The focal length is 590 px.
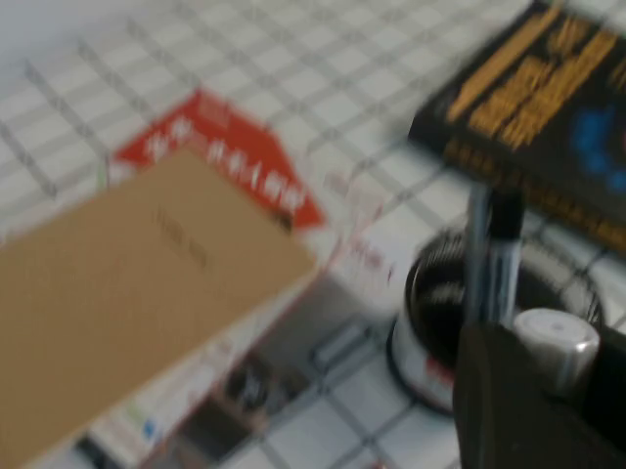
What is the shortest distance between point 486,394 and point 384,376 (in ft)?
0.849

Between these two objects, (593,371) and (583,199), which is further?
(583,199)

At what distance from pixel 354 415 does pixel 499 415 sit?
25.9 centimetres

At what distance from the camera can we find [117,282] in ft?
1.086

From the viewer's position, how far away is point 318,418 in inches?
12.86

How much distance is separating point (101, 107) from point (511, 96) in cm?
29.5

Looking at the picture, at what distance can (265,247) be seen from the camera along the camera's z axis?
1.143 ft

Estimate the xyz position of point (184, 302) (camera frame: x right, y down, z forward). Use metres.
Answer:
(-0.068, 0.033, 0.328)

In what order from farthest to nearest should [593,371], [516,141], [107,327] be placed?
[516,141]
[107,327]
[593,371]

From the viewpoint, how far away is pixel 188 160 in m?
0.379

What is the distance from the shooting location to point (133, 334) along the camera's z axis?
1.046ft

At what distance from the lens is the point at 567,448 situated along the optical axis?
70 millimetres

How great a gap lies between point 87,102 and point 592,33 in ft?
1.268

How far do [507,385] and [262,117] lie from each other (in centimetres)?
37.2

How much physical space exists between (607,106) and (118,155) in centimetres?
34.3

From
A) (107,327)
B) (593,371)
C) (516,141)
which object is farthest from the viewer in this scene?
(516,141)

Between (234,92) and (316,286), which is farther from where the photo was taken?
(234,92)

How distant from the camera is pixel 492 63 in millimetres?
443

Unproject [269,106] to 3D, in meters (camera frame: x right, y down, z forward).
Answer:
(-0.028, -0.101, 0.443)

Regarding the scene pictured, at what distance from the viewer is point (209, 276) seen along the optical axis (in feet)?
1.103

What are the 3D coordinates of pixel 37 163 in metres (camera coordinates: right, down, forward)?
(-0.184, -0.054, 0.409)

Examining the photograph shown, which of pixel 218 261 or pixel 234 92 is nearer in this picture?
pixel 218 261

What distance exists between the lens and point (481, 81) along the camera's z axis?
0.433 meters
